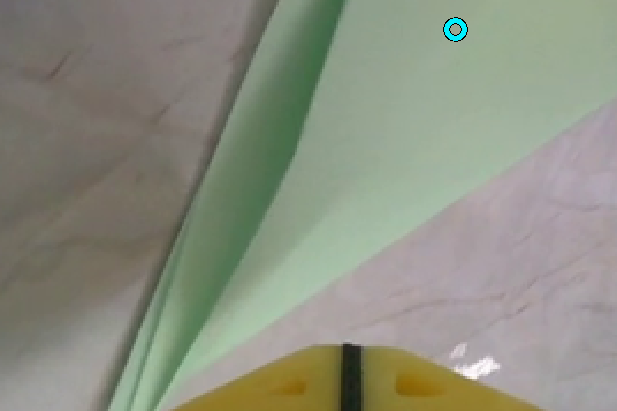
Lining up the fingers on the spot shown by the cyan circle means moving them two centimetres to the right and three centimetres up.
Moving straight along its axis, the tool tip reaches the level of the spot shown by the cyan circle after five centimetres.
